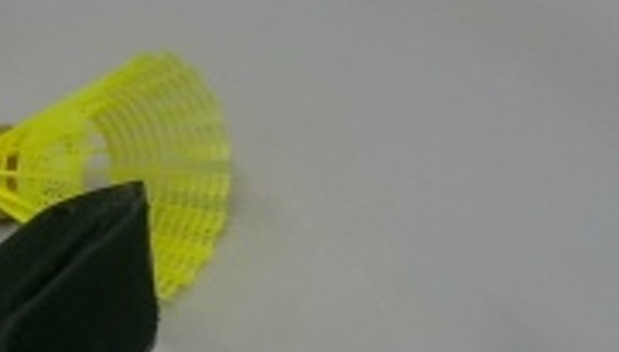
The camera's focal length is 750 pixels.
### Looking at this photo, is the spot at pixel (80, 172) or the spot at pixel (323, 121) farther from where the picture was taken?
I think the spot at pixel (323, 121).

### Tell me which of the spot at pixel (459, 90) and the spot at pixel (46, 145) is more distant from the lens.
The spot at pixel (459, 90), I'd say.

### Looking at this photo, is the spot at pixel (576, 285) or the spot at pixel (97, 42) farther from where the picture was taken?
Looks like the spot at pixel (97, 42).

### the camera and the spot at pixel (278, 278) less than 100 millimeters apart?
no

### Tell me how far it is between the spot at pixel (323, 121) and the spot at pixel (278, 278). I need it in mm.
Straight line: 79 millimeters.

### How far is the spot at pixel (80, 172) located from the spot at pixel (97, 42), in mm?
I'd say 122 millimeters.

